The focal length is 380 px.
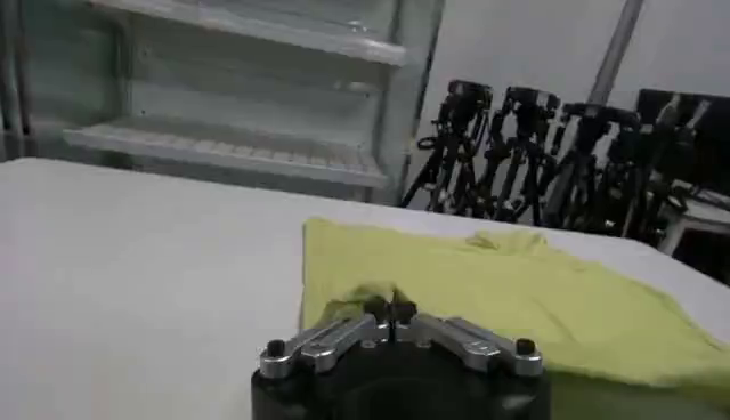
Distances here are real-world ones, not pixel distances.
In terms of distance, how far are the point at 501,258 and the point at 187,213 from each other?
1.479 ft

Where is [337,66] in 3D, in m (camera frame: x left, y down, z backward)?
(0.109, -0.551, -1.399)

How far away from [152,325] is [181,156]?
85.8 centimetres

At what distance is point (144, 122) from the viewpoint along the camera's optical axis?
123.4cm

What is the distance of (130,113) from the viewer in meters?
1.32

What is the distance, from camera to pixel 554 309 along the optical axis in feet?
1.43

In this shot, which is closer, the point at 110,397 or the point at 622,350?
the point at 110,397

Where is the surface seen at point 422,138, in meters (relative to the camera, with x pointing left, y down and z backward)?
(-0.243, -0.329, -1.627)

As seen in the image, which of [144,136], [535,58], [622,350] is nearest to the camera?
[622,350]

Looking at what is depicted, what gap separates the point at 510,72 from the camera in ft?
5.63

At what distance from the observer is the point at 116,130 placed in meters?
1.09

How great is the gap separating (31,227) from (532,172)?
148.5 centimetres

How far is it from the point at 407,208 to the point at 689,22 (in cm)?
161.9

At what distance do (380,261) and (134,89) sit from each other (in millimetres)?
1285

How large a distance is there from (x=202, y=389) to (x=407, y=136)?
0.89m

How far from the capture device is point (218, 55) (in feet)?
4.34

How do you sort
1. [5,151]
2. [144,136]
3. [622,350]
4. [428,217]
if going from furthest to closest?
[144,136] > [5,151] > [428,217] > [622,350]

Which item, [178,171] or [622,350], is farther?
[178,171]

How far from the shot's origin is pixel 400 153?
1.09 meters

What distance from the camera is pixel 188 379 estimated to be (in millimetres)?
266

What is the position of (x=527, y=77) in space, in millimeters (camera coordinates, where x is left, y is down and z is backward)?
(-750, -641, -1741)

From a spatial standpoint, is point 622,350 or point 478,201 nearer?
point 622,350

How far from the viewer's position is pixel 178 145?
1.08 metres
